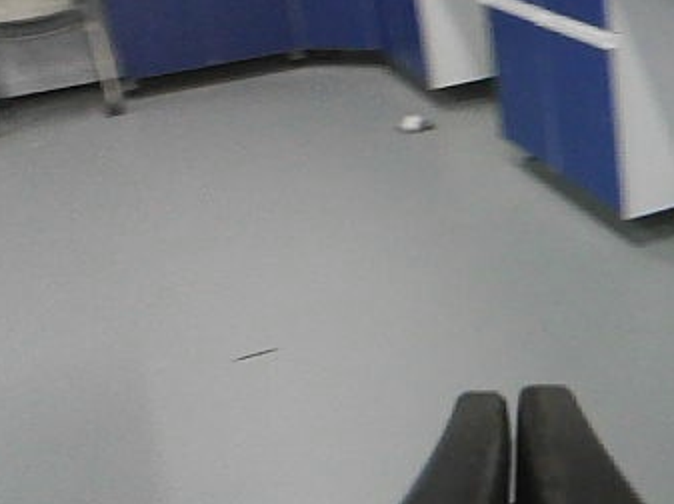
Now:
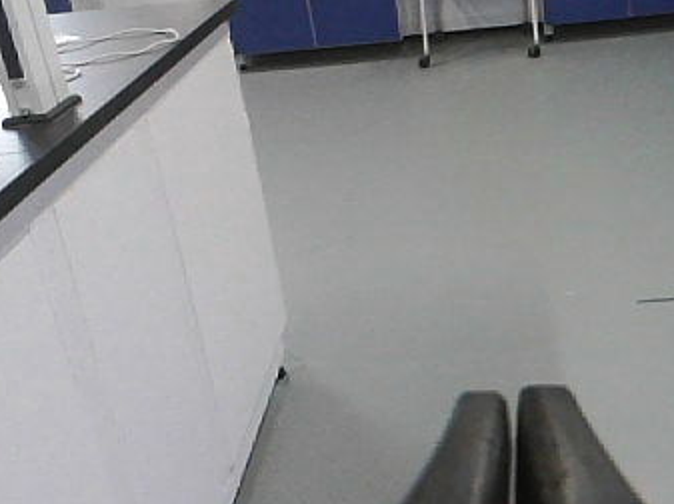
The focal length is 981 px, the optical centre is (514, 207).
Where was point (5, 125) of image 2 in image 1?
out of view
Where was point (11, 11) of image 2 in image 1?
out of view
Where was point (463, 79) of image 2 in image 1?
[28, 150]
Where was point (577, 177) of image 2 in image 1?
[161, 240]
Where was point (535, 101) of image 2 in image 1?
[113, 164]
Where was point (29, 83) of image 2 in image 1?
out of view
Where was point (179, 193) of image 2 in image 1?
out of view
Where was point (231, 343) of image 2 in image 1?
out of view
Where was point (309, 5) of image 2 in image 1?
out of view
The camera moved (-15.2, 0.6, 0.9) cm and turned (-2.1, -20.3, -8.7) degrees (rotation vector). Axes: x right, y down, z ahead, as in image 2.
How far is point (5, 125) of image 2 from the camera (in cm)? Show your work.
Same point in image 1: out of view, so can't triangulate
Depth by eye ≈ 106.4 cm
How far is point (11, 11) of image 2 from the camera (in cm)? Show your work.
Same point in image 1: out of view, so can't triangulate
Depth by eye ≈ 110.4 cm
